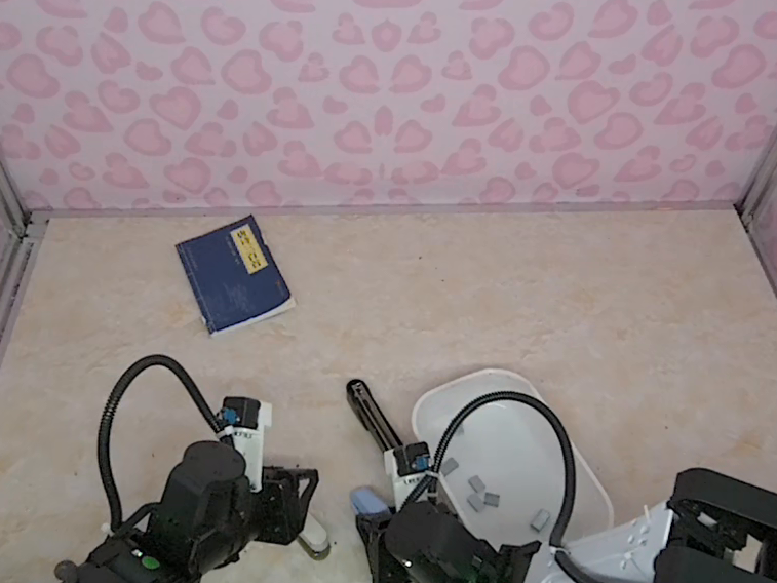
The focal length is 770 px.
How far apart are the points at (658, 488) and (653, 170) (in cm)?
51.7
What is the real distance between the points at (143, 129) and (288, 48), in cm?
26.1
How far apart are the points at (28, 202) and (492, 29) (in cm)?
78.2
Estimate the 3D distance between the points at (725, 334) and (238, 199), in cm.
75.9
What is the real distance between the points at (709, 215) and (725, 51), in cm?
28.5
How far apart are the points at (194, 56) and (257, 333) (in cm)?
39.3
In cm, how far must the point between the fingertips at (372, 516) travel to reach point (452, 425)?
18.1
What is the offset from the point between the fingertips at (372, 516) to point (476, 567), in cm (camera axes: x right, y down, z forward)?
8.7, -1.9, -20.6
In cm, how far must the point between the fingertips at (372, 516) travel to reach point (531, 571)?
27.4
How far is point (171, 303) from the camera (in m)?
1.125
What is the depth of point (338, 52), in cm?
105.8
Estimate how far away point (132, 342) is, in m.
1.082
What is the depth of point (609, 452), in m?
0.968
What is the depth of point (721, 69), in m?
1.075
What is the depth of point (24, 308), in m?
1.131
